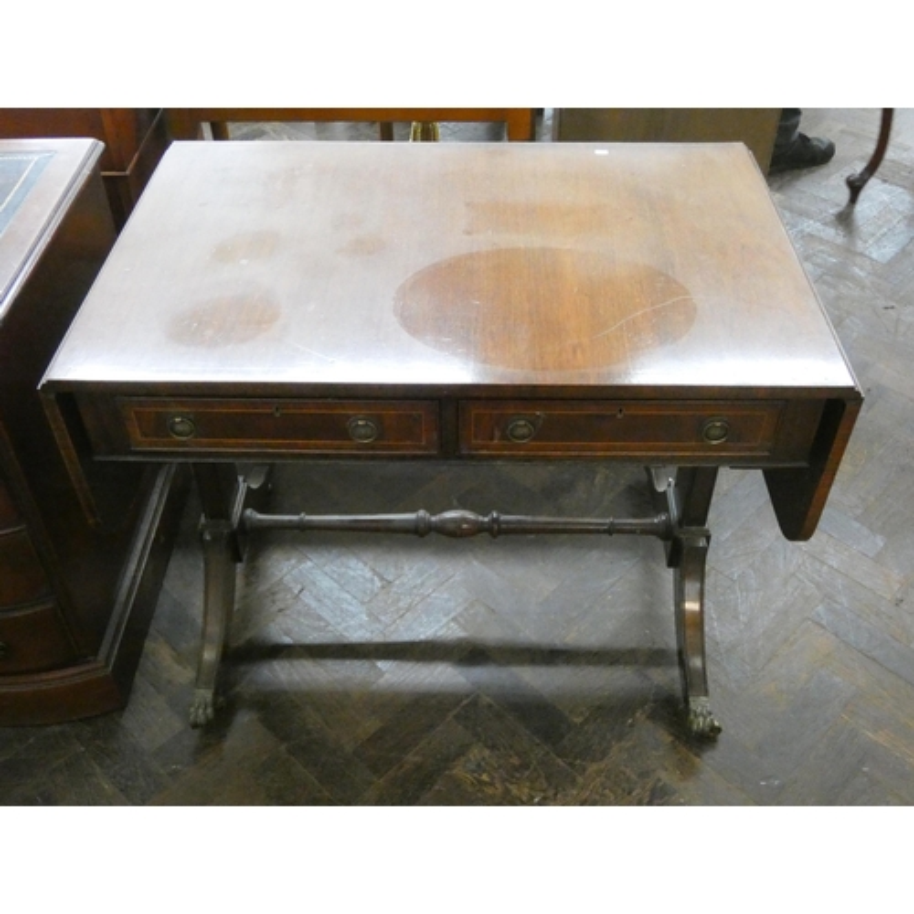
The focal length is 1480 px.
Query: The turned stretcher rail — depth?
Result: 2.16m
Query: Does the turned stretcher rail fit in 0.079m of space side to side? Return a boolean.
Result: true
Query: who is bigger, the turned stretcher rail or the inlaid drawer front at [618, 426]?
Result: the turned stretcher rail
